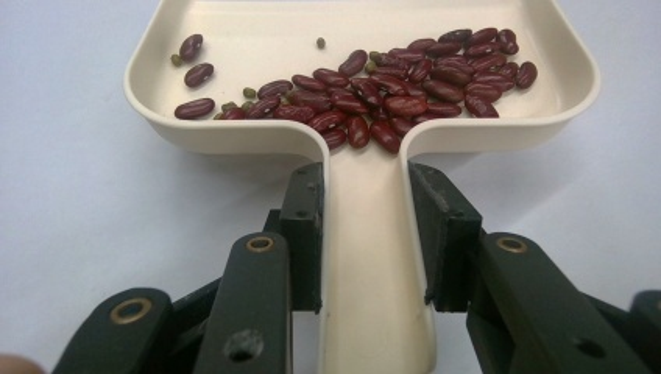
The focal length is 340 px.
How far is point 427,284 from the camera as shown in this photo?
0.08 metres

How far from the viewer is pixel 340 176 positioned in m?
0.10

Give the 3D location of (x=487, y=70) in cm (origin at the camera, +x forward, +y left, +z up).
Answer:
(12.8, -6.0, 4.4)

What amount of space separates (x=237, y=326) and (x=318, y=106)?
8.4 cm

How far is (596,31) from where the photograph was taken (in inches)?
8.13

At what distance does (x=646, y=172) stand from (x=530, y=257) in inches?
5.56

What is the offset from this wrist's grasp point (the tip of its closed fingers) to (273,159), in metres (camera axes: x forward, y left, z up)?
(0.036, 0.035, 0.020)

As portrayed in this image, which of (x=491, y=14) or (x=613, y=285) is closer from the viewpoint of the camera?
(x=613, y=285)

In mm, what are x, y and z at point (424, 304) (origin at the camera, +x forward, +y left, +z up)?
(84, -23, -29)

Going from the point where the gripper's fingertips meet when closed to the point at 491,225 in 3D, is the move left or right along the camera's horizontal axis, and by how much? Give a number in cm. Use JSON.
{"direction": "right", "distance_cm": 5.7}

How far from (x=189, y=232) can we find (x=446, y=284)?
0.10 meters

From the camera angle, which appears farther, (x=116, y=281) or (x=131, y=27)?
(x=131, y=27)

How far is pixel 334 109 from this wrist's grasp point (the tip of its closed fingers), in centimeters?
3.6

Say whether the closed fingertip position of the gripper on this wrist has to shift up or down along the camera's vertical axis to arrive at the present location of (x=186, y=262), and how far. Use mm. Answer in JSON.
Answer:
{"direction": "down", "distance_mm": 21}

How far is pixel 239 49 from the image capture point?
0.486 feet

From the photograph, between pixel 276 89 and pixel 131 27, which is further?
pixel 131 27

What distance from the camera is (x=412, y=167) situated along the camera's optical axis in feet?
0.30

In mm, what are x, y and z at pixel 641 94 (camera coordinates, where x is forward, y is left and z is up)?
(180, -167, 50)

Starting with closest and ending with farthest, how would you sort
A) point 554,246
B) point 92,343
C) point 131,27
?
point 92,343 < point 554,246 < point 131,27

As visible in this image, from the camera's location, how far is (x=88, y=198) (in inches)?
5.42

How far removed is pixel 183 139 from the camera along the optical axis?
0.10m

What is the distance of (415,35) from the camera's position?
15.3cm

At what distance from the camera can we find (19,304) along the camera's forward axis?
116mm

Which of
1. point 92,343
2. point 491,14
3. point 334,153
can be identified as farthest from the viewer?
point 491,14

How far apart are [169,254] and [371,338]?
0.08m

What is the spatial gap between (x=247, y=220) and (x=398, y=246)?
67 millimetres

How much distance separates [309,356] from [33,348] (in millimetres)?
92
